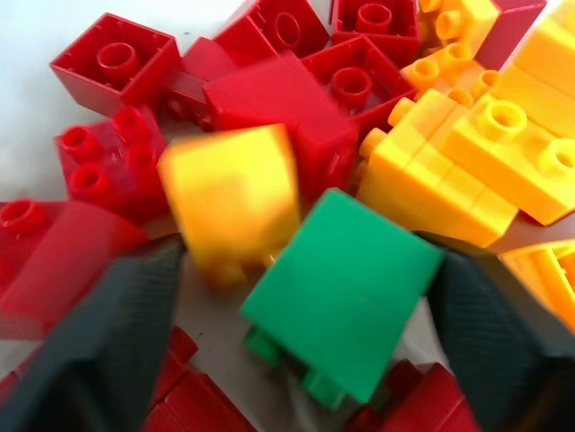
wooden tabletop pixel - Can't see any wooden tabletop.
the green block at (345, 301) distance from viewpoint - 8.0 centimeters.
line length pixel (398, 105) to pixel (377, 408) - 8.5 centimeters.
